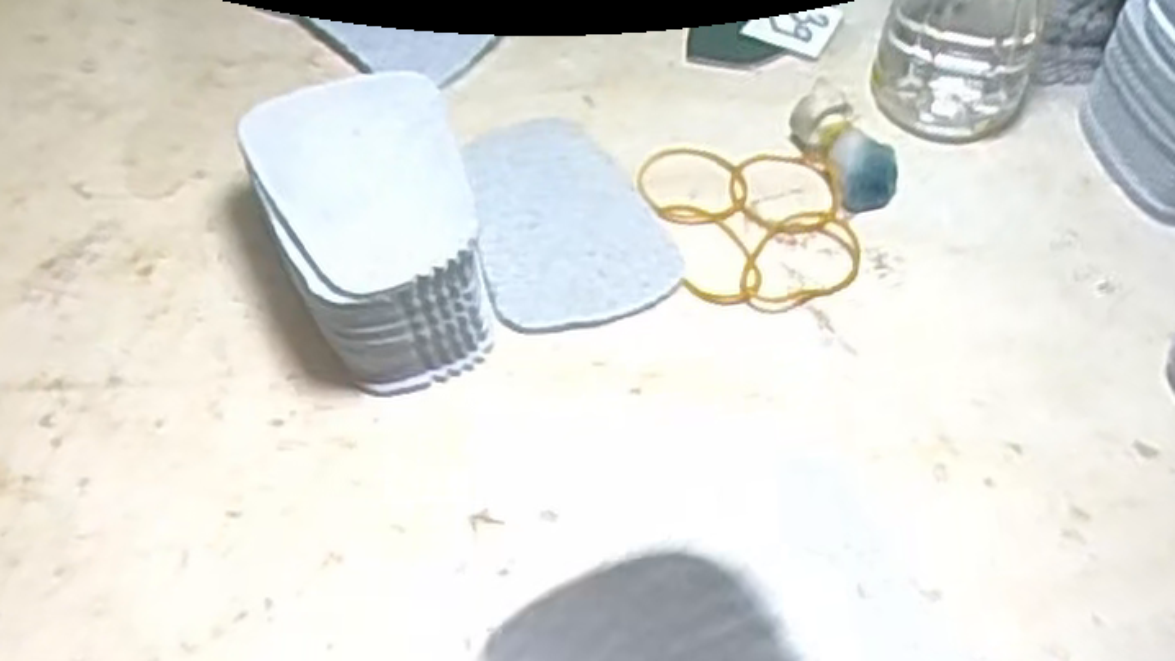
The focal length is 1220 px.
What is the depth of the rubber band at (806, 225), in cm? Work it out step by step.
Endpoints: (744, 262), (860, 262)
Real size ≈ 4.2 cm
Size in the image = 860 - 744 = 116 px
Depth = focal length * real size / size in the image = 1220 * 4.2 / 116 = 44.2 cm
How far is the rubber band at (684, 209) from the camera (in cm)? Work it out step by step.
Endpoints: (636, 184), (747, 184)
Real size ≈ 4.2 cm
Size in the image = 747 - 636 = 111 px
Depth = focal length * real size / size in the image = 1220 * 4.2 / 111 = 46.2 cm
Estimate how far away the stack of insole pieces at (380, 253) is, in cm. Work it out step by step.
Endpoints: (327, 82), (429, 385)
Real size ≈ 10.9 cm
Size in the image = sqrt((429 - 327)^2 + (385 - 82)^2) = 320 px
Depth = focal length * real size / size in the image = 1220 * 10.9 / 320 = 41.6 cm
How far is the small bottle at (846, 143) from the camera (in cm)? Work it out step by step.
Endpoints: (805, 95), (887, 205)
Real size ≈ 5.2 cm
Size in the image = sqrt((887 - 805)^2 + (205 - 95)^2) = 137 px
Depth = focal length * real size / size in the image = 1220 * 5.2 / 137 = 46.3 cm
